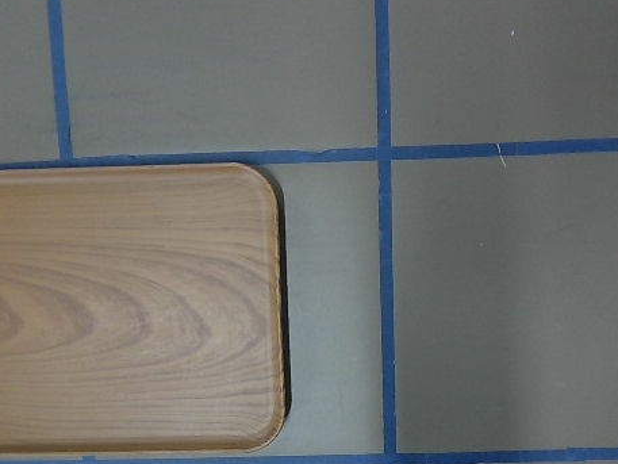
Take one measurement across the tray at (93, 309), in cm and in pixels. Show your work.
Actual span ≈ 22.6 cm
Edge pixels: (91, 168), (94, 451)
Apparent span = sqrt((94 - 91)^2 + (451 - 168)^2) = 283 px
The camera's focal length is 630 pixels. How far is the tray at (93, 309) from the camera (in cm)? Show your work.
Depth = focal length * actual span / apparent span = 630 * 22.6 / 283 = 50.3 cm
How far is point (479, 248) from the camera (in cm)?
48.1
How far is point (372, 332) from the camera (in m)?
0.491
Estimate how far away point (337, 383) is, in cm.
49.6
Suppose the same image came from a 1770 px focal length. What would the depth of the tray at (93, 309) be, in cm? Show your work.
Depth = focal length * actual span / apparent span = 1770 * 22.6 / 283 = 141.3 cm
